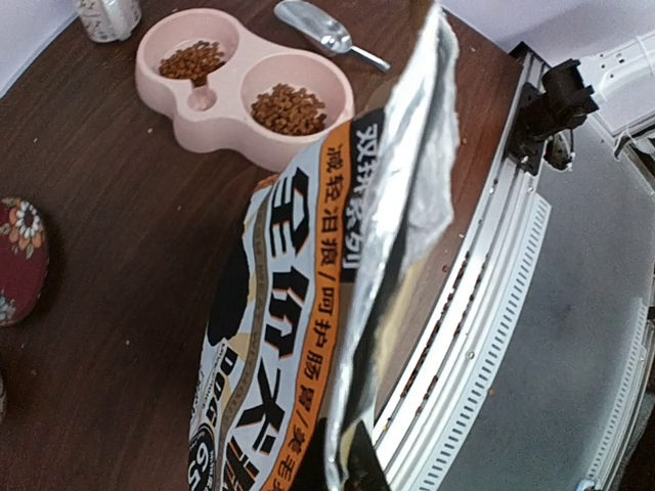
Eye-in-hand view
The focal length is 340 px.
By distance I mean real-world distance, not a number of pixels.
the point at (540, 313) to the point at (179, 425) dist: 0.500 meters
distance from camera to the point at (532, 469): 0.402 meters
point-to-point distance the point at (459, 74)–the point at (622, 214): 0.452 meters
the point at (88, 325) camera depth: 0.311 meters
camera-to-point at (622, 214) distance: 0.545 meters
estimated depth of the point at (128, 465): 0.293 meters
the point at (540, 313) observed depth: 0.445 meters
